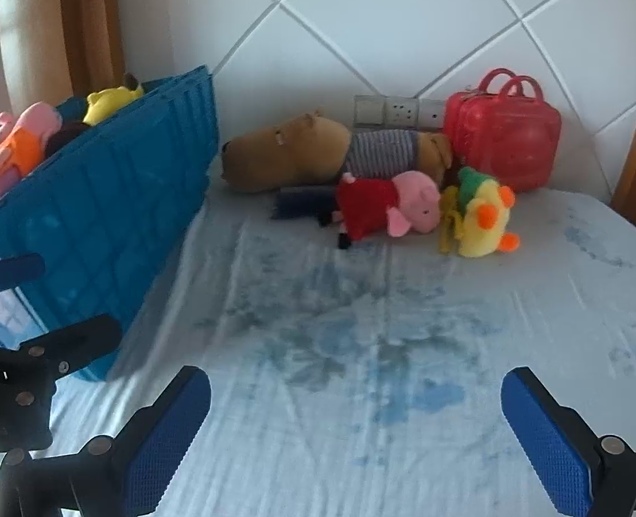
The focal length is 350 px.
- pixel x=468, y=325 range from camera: 483 mm
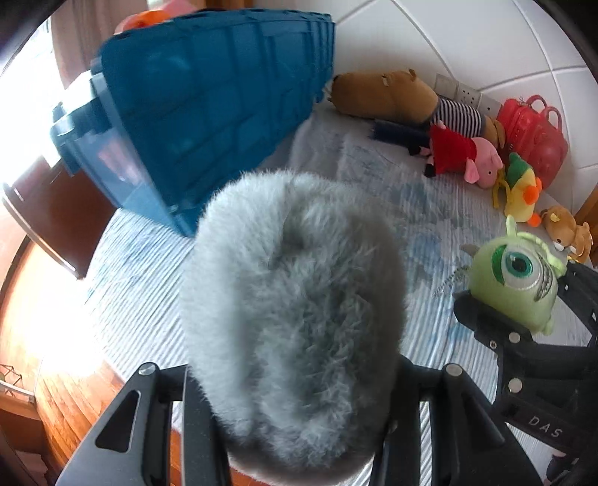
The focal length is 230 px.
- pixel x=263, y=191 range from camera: 65 mm
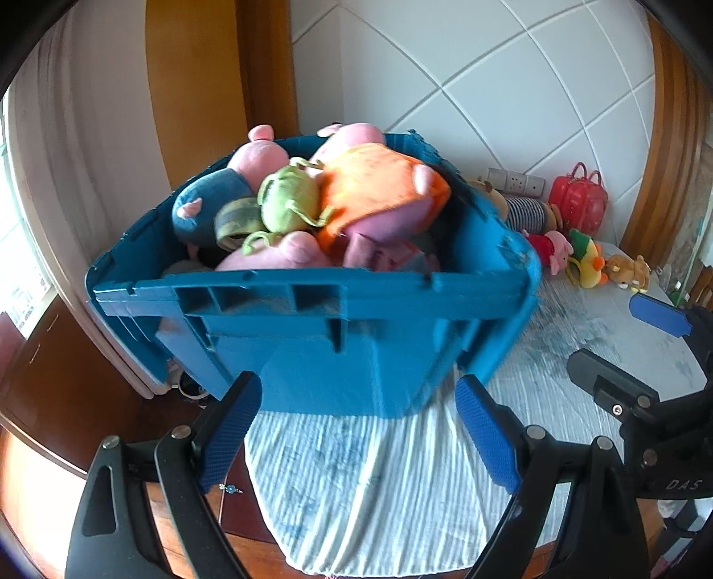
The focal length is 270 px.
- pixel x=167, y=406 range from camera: 1105 mm
